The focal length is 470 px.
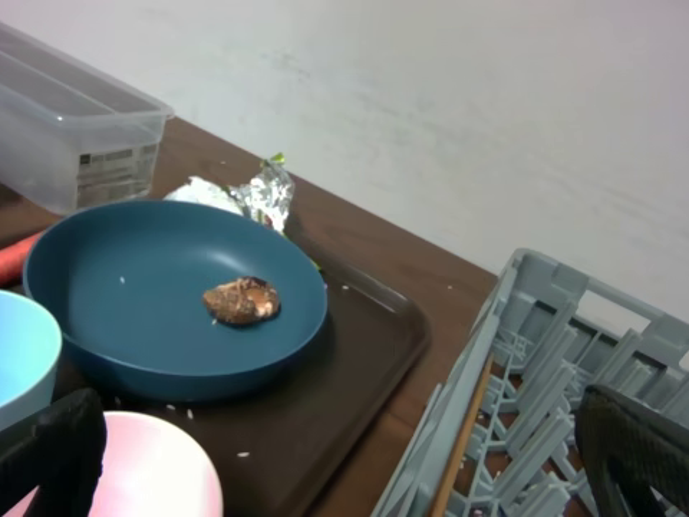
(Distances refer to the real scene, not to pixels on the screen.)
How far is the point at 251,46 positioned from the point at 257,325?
462mm

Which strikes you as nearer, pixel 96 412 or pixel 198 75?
pixel 96 412

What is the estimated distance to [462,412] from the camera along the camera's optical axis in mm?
223

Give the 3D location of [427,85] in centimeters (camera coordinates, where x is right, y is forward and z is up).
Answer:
(10.2, 57.7, 21.4)

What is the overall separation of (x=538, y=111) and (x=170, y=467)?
0.527 metres

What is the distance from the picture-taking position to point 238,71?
67.7cm

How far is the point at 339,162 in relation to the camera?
656 mm

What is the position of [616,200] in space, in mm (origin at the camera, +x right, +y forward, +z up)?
(310, 531, 66)

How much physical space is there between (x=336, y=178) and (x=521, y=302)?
0.323 m

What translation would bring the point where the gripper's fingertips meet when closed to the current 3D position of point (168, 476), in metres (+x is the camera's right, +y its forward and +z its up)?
(-0.063, 0.073, -0.044)

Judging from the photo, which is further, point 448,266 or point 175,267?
point 448,266

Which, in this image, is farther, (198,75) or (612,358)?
(198,75)

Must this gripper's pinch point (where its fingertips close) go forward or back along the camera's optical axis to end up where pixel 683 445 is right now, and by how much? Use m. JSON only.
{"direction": "back", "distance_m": 0.029}

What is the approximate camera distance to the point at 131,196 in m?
0.468

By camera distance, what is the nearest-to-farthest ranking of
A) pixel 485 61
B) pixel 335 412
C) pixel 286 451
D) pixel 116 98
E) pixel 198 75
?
pixel 286 451 < pixel 335 412 < pixel 116 98 < pixel 485 61 < pixel 198 75

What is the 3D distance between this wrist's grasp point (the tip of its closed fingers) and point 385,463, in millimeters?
232

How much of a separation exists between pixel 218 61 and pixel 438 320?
1.647 ft

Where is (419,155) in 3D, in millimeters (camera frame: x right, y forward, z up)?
(98, 607, 134)

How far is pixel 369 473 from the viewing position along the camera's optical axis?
29.2 centimetres

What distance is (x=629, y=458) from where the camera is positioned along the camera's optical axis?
71 mm

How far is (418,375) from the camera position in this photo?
38.9 cm

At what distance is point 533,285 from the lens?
44.3 cm

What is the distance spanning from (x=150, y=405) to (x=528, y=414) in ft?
0.815

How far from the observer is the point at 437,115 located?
582mm

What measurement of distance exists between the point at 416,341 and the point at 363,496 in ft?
0.556

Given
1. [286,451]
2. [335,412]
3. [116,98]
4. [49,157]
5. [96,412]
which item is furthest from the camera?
[116,98]

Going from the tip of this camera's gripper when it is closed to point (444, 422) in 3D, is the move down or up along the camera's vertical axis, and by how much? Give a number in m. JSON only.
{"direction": "down", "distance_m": 0.040}
